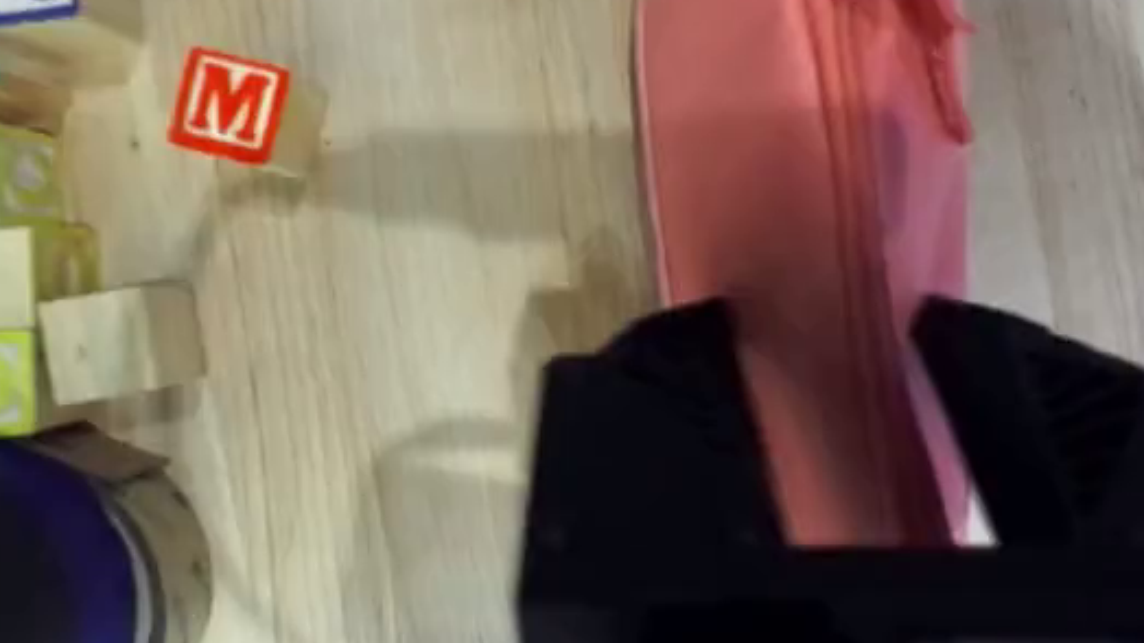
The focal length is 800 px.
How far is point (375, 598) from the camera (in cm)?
25.7
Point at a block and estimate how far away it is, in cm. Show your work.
Location: (250, 112)
Opposite edges: (239, 161), (263, 63)
Apparent size = sqrt((263 - 239)**2 + (161 - 63)**2) = 101 px
Real size ~ 2.9 cm
Distance from the camera = focal length * real size / apparent size = 800 * 2.9 / 101 = 23.0 cm
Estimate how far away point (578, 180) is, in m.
0.260
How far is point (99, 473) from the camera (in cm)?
23.4
